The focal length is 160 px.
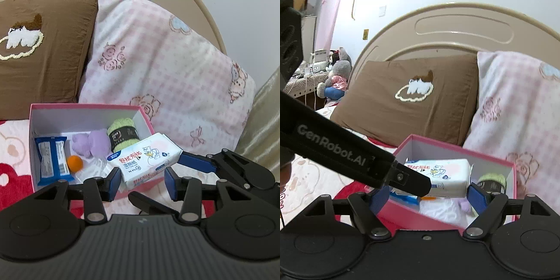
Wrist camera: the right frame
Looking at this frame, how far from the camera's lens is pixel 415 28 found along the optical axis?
559 millimetres

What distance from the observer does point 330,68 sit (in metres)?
1.190

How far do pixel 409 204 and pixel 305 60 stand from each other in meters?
1.698

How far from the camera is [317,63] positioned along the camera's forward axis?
1.170 metres

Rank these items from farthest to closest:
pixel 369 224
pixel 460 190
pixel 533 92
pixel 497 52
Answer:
pixel 497 52
pixel 533 92
pixel 460 190
pixel 369 224

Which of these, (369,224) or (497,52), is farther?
(497,52)

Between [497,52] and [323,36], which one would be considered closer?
[497,52]

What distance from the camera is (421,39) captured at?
1.843ft

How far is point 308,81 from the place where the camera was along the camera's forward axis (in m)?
1.002

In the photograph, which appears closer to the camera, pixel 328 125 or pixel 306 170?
pixel 328 125

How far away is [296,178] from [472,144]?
55.8 cm

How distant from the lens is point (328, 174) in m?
0.437

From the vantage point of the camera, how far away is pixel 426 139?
1.351 ft

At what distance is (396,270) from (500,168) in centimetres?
38.3

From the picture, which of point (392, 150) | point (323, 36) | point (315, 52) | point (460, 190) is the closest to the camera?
point (460, 190)

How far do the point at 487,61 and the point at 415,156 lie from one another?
1.147 feet

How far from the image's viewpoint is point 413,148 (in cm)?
44.8

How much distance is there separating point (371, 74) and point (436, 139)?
1.504ft

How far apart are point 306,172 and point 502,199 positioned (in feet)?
1.818

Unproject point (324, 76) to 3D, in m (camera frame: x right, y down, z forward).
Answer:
(-0.805, -0.544, 1.095)

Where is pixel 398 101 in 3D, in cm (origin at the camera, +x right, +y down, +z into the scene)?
(-7.4, -13.3, 53.7)

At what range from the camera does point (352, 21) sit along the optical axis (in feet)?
3.256

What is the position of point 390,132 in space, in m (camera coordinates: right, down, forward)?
(-0.101, -0.024, 0.540)
